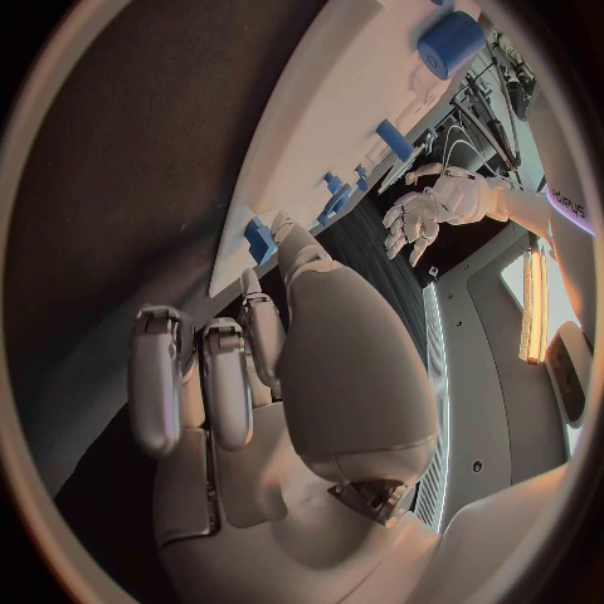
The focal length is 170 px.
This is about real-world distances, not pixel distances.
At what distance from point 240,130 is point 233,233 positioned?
0.214 ft

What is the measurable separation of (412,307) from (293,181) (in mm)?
2134

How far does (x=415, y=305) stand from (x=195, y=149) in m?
2.451

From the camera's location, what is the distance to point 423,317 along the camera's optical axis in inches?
78.16

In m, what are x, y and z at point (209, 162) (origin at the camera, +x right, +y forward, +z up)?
(-0.042, 0.065, 0.053)

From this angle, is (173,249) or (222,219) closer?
(173,249)

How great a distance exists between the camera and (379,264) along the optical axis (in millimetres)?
1483

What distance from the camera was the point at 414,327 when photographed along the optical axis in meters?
1.574

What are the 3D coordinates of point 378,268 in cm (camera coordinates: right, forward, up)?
(73.2, 142.6, 24.0)

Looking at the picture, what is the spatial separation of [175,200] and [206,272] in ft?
0.271

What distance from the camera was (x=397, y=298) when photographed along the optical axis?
1.482 m

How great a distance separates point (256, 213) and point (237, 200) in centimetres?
2.1

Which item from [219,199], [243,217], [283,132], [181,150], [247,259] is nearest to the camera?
[181,150]

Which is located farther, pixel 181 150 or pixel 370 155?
pixel 370 155

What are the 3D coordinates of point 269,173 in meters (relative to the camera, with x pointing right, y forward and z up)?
(-0.016, 0.087, 0.060)

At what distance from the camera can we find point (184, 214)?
7.5 cm

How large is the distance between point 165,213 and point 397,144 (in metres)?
0.184

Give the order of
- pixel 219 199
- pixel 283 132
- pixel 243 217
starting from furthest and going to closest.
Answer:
1. pixel 243 217
2. pixel 219 199
3. pixel 283 132

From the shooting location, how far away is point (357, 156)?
6.57 inches

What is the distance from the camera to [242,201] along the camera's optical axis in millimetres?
100

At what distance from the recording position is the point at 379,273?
140.2 cm

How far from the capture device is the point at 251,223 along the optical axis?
12.4 cm

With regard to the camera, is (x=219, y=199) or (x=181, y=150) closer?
(x=181, y=150)
